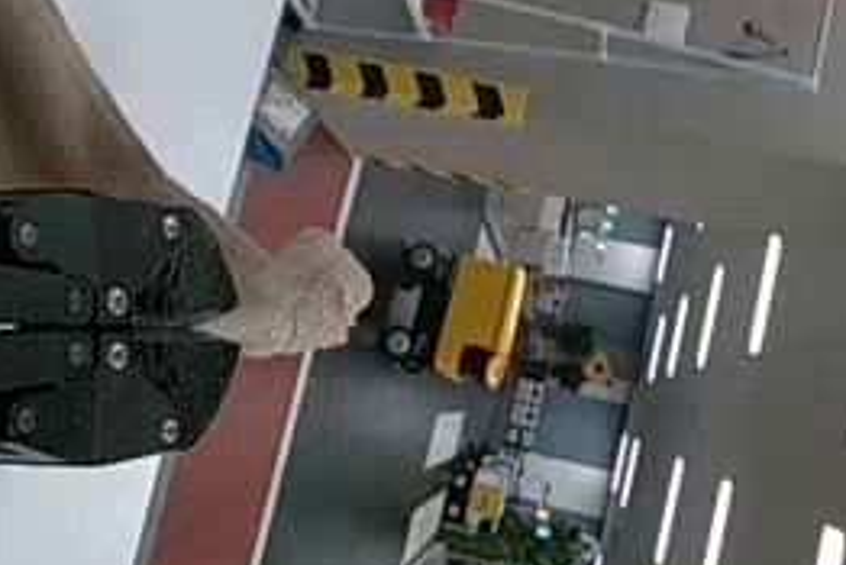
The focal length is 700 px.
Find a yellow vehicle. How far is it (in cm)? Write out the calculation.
Pixel: (456, 301)
Edges: (442, 373), (469, 257)
Size in pixels = √((469 - 442)² + (373 - 257)²) = 119 px
Actual size ≈ 71.1 cm
Depth = focal length × actual size / size in pixels = 700 × 71.1 / 119 = 418.2 cm
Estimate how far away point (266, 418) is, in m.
2.79
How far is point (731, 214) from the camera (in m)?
2.63
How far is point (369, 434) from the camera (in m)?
4.44
